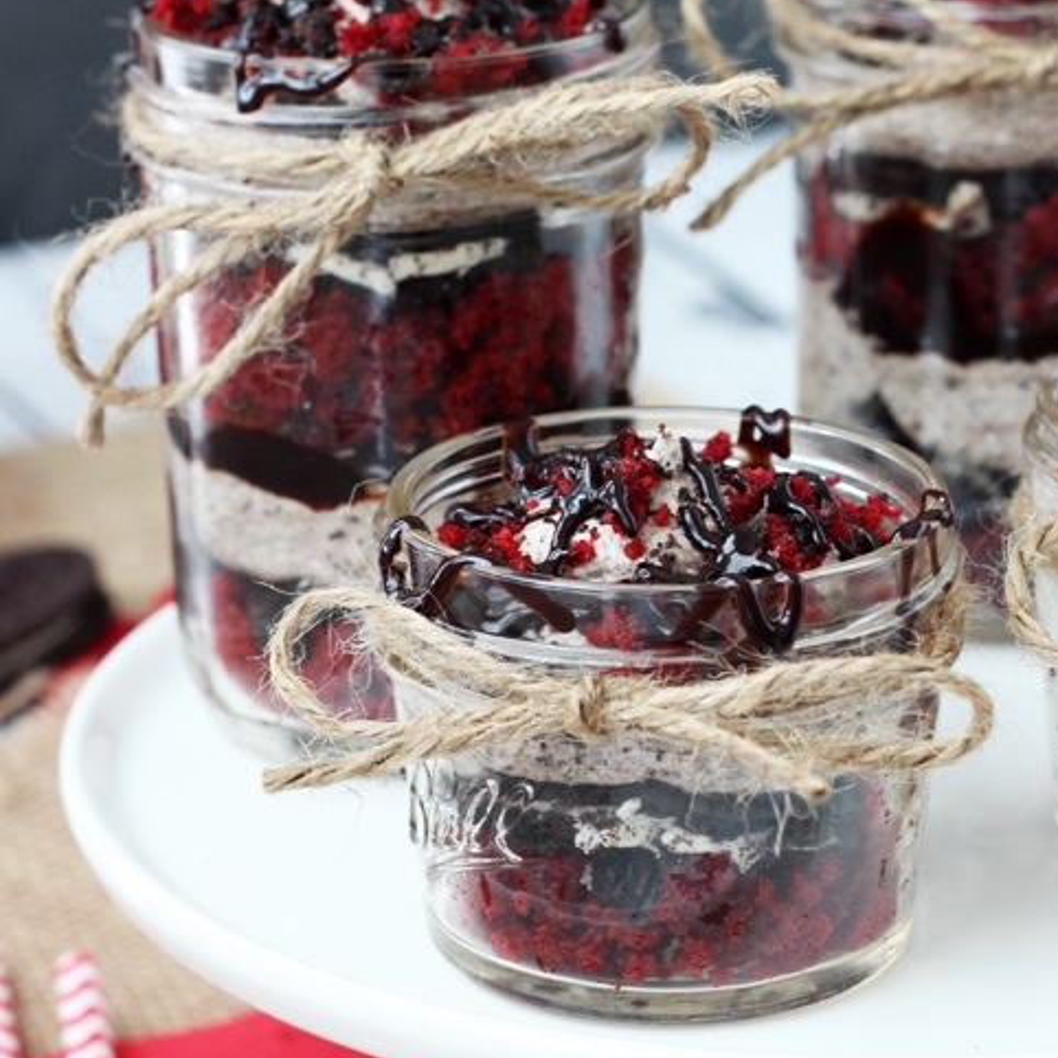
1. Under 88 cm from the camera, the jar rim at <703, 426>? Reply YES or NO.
YES
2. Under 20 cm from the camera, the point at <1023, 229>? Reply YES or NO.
NO
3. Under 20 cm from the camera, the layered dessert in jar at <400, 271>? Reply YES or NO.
NO
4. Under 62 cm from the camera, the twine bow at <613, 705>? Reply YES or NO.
YES
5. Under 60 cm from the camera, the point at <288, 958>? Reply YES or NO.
YES
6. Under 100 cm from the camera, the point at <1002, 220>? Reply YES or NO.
YES
